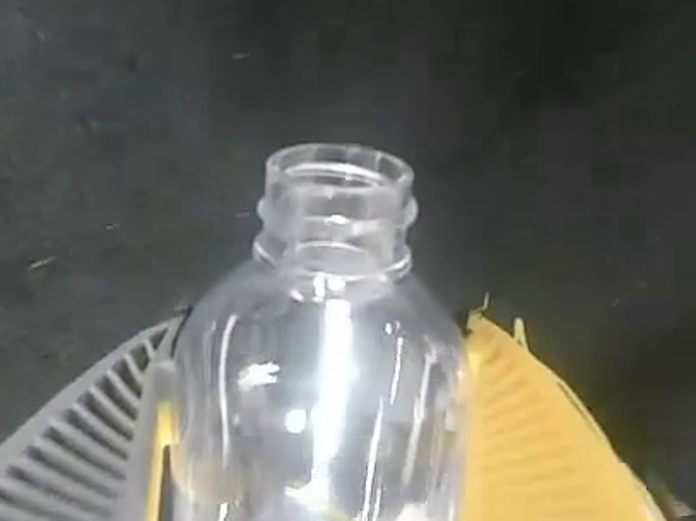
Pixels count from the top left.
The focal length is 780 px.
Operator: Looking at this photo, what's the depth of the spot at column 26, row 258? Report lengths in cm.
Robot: about 15 cm
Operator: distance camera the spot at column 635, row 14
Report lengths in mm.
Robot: about 149 mm
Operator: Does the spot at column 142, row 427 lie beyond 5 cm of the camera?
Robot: yes
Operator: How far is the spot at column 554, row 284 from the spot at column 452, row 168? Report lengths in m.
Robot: about 0.04 m
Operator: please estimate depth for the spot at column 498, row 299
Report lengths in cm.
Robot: about 19 cm
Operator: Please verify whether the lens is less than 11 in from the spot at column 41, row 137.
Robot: yes
